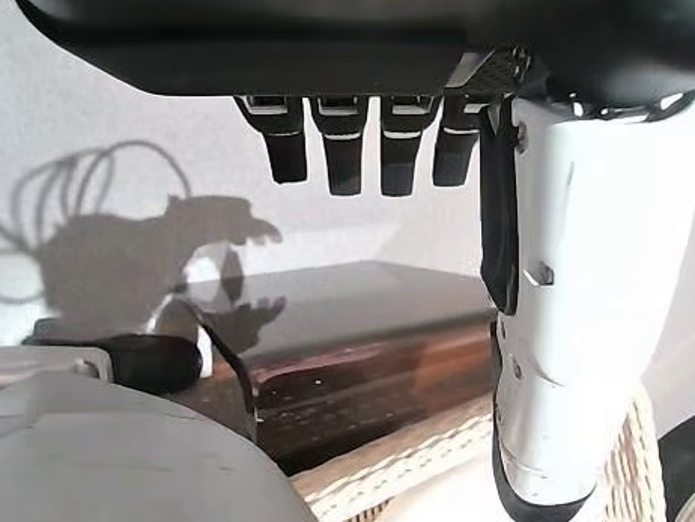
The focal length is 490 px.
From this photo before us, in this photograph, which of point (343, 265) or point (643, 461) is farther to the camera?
point (343, 265)

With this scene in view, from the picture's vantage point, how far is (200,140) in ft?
1.955

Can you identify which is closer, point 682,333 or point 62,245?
point 62,245

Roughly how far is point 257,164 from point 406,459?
17.72 inches

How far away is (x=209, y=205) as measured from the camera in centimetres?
60.2

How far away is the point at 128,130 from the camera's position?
1.854ft

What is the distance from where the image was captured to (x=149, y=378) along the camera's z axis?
55.9cm

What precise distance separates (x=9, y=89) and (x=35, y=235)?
0.509ft

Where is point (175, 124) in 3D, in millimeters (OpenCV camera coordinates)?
(-206, -164, 584)

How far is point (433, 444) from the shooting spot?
0.271 m

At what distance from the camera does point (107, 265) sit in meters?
0.561

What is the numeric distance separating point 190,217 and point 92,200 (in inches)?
4.05

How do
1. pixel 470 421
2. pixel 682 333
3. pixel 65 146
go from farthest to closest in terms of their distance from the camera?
pixel 682 333, pixel 65 146, pixel 470 421

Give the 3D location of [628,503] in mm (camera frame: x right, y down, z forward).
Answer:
(210, 181, 368)

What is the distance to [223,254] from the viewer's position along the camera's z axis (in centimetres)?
61.0

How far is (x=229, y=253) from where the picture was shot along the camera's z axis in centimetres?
61.2

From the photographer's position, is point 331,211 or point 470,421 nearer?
point 470,421

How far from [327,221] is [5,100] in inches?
14.84

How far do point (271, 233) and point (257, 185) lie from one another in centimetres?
6.4

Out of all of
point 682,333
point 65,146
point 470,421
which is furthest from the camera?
point 682,333

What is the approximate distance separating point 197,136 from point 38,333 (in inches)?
10.75

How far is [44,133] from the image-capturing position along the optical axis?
1.753 ft

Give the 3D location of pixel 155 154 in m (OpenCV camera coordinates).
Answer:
(-0.225, -0.126, 0.577)
